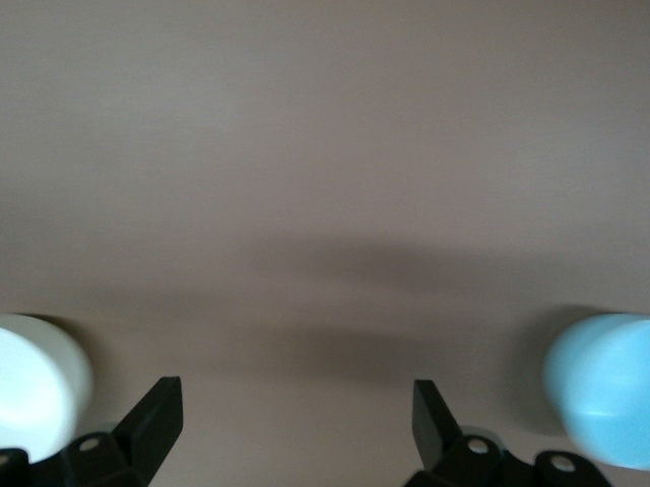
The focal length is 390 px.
> Guess how far the point at column 486, row 151 is from the lens. (Unit: centimeters) No need to be exact.
30
> What is the depth value of the blue bowl at column 599, row 401, in centimeters? No need to be exact.
29
> Camera distance of the white bowl at column 36, row 387, in centimeters? No need to be exact.
27
> Please report the distance between the lens and the point at column 362, row 41. (Unit: centimeters) No need to be exact.
28
> please estimate depth for the point at column 236, row 76
(Unit: centimeters) No need to be exact.
28
